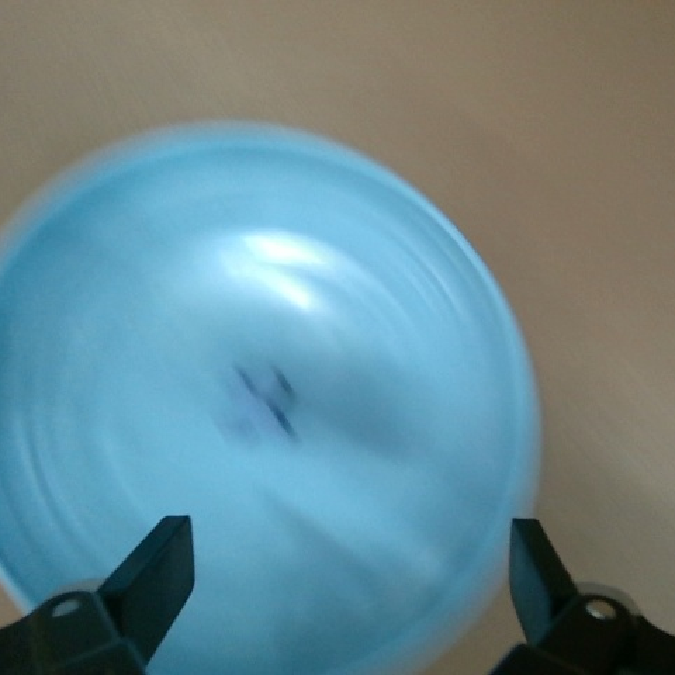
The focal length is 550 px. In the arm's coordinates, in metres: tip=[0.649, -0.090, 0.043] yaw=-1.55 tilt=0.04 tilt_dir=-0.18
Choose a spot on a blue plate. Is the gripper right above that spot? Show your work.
Blue plate: at (229, 329)
Going straight down, the gripper lands at: (357, 504)
Gap right in the picture ≈ -0.046 m
Gap up in the picture ≈ 0.066 m
Picture right, in the arm's axes = (cos(yaw), sin(yaw)) = (cos(-1.55), sin(-1.55)) = (0.021, -1.000)
Picture up, in the arm's axes = (-sin(yaw), cos(yaw)) = (1.000, 0.021)
Move = gap right * picture right + gap up * picture up = -0.046 * (0.021, -1.000) + 0.066 * (1.000, 0.021) = (0.065, 0.047) m
Goal = tip + move = (0.649, -0.090) + (0.065, 0.047) = (0.714, -0.043) m
Distance to move = sqrt(0.065^2 + 0.047^2) = 0.080 m
Lined up (within 0.02 m)? 0.080 >= 0.02, so no
